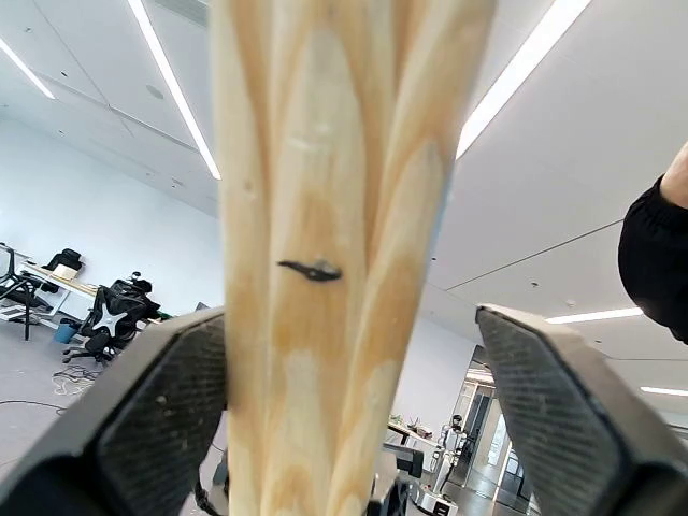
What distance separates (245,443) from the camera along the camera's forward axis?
8.5 centimetres

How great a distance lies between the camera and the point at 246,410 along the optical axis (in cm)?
8.3

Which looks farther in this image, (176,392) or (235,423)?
(235,423)

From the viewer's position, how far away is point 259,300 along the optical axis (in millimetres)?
73

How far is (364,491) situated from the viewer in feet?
0.291

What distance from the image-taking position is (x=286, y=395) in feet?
0.255

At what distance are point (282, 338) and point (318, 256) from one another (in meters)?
0.021

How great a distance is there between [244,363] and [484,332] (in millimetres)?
65

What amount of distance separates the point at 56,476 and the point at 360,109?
0.249ft

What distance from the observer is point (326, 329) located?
0.237 feet

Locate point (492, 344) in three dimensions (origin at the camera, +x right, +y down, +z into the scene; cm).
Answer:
(3.7, 1.6, 8.7)

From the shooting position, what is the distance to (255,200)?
69 mm

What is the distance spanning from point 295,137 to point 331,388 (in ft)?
0.184

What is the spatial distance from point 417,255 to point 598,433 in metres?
0.044

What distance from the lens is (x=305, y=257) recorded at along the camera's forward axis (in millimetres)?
68

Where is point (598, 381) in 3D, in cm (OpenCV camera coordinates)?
(4.2, 1.7, 5.7)

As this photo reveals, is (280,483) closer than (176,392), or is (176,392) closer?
(176,392)

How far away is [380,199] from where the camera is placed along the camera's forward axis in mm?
69

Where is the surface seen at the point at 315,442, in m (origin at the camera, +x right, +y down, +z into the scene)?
(-0.010, 0.039, 0.080)

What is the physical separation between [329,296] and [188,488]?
0.164ft
